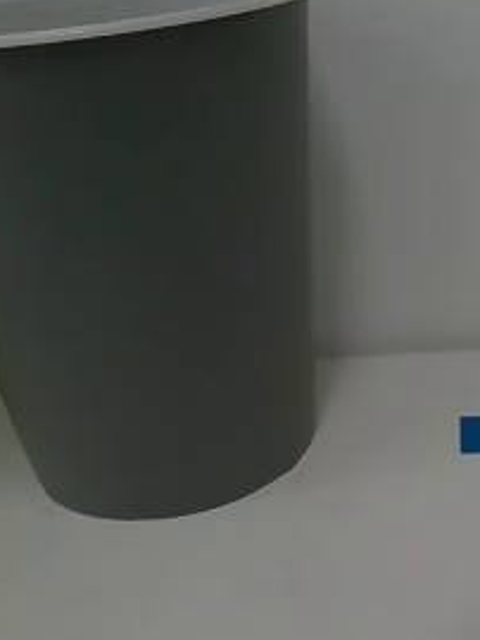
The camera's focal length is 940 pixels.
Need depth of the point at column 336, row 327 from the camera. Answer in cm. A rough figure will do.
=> 60 centimeters
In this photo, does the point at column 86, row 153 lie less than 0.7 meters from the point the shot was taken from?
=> yes
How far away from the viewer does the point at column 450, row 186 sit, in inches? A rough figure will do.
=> 22 inches
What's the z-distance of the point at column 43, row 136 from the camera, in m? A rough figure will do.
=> 0.37 meters
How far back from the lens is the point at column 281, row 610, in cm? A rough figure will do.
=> 39 centimeters
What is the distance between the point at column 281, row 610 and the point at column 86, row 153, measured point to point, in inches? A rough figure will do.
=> 8 inches
